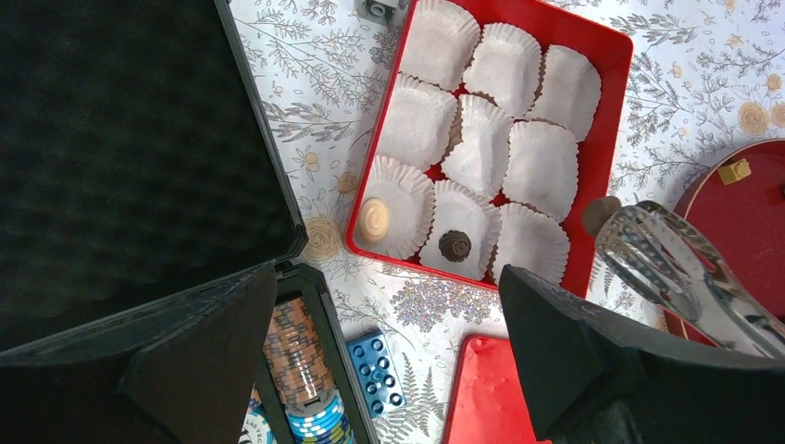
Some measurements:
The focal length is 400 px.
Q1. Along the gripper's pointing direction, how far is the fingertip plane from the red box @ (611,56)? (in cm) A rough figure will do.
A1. About 28 centimetres along the axis.

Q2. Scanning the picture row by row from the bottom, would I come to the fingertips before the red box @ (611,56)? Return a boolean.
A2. True.

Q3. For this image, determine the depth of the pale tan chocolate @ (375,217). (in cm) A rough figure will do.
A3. Estimated at 34 centimetres.

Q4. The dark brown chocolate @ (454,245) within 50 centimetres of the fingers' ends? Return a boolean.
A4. True

